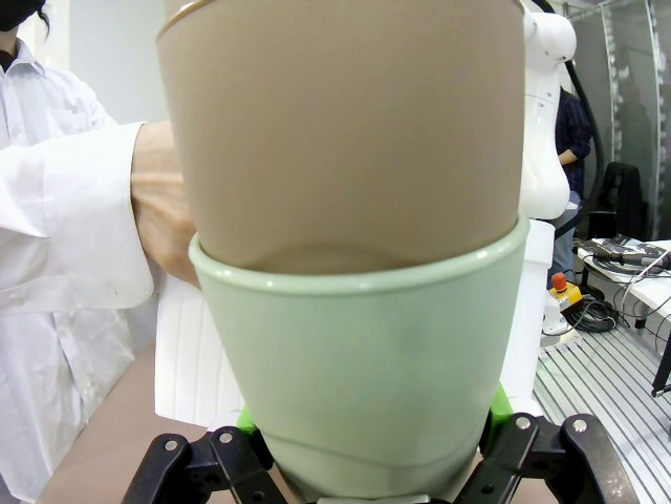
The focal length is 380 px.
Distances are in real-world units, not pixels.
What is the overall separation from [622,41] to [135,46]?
3.750 m

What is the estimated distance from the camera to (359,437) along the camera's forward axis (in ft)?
0.255

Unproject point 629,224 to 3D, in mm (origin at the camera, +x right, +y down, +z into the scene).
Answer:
(1949, -233, 1986)

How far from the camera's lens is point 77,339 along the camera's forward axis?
1.536 ft

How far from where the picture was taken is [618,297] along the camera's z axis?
0.795 m

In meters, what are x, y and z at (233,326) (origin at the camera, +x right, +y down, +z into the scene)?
(-0.021, 0.014, 0.075)

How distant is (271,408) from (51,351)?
0.510 m

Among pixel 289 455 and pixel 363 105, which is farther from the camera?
pixel 289 455

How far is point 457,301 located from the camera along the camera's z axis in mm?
66

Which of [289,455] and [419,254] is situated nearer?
[419,254]

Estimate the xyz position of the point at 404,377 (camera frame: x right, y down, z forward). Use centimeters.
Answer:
(1.3, 2.3, 7.0)

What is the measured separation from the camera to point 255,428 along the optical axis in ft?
0.337

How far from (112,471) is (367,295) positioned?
1.591 ft

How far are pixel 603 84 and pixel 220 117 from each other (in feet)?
12.421

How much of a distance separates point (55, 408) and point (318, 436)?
518 mm

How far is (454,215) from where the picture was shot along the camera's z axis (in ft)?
0.203

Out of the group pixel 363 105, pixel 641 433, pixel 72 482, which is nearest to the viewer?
pixel 363 105

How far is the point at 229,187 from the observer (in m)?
0.062

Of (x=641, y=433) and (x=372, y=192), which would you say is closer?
(x=372, y=192)

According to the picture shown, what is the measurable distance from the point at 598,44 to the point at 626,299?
3.116 meters

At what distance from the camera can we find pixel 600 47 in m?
2.434

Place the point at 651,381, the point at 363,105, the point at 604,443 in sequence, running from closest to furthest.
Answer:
the point at 363,105, the point at 604,443, the point at 651,381

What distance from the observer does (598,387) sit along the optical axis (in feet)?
1.950
